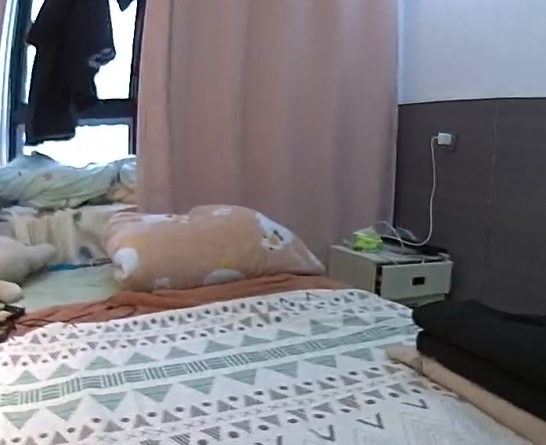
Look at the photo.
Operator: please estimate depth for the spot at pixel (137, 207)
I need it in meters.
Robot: 2.05 m
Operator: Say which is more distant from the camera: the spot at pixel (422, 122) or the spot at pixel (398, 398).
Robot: the spot at pixel (422, 122)
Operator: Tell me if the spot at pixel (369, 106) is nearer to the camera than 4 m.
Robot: yes
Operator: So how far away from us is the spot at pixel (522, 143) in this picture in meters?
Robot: 1.82 m
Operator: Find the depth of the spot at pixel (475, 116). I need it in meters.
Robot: 2.05 m
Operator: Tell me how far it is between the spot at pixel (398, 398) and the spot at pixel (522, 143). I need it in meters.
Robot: 1.52 m
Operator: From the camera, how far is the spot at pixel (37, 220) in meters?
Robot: 1.87 m
